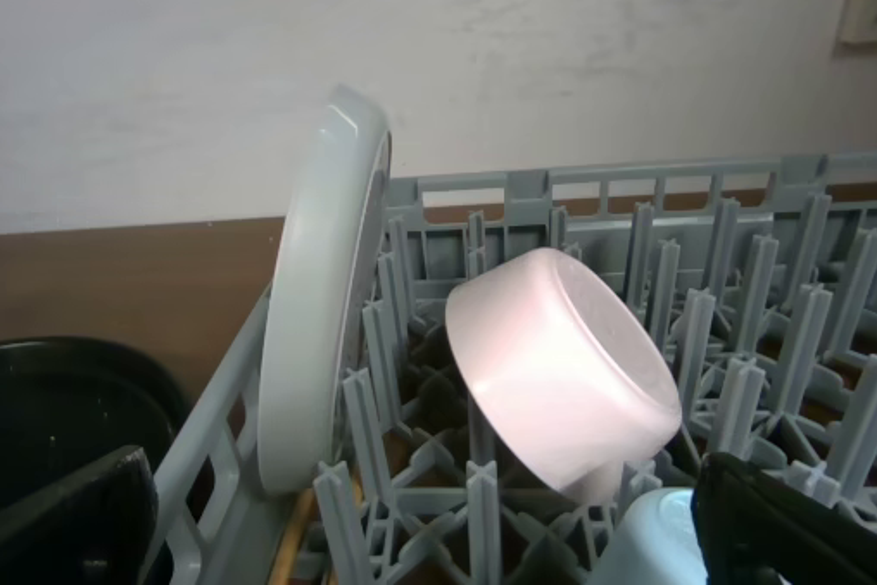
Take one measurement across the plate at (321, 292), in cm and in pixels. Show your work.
Physical size ≈ 16.4 cm
Edge pixels: (280, 493), (360, 93)
Size in pixels = sqrt((360 - 280)^2 + (493 - 93)^2) = 408 px
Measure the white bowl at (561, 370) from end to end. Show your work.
Physical size ≈ 9.7 cm
Edge pixels: (490, 271), (628, 461)
Size in pixels = sqrt((628 - 490)^2 + (461 - 271)^2) = 235 px
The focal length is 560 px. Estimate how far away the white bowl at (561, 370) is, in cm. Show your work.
Distance from the camera = focal length * physical size / size in pixels = 560 * 9.7 / 235 = 23.1 cm
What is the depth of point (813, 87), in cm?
55.0
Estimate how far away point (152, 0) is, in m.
0.554
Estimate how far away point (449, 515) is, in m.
0.267
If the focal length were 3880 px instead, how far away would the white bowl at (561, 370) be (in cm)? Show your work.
Distance from the camera = focal length * physical size / size in pixels = 3880 * 9.7 / 235 = 160.2 cm
